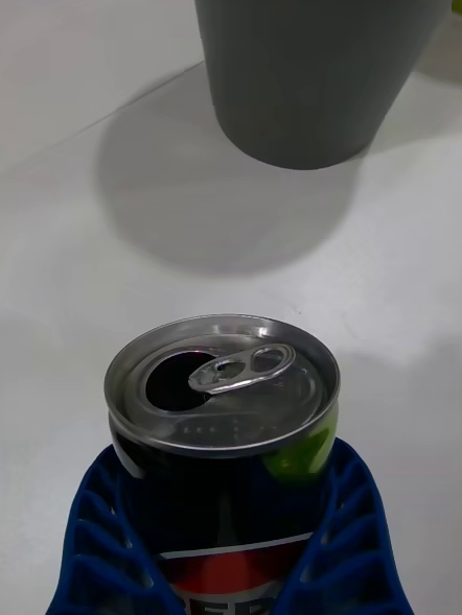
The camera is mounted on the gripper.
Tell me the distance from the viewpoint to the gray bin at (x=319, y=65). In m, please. about 0.246 metres
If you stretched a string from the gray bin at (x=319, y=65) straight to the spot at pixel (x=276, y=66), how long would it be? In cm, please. about 2.6 centimetres
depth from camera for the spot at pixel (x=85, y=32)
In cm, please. about 40.8 centimetres
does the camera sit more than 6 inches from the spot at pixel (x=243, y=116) yes
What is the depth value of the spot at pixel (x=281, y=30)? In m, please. about 0.229 metres
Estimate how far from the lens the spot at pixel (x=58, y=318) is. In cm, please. about 31.2 centimetres
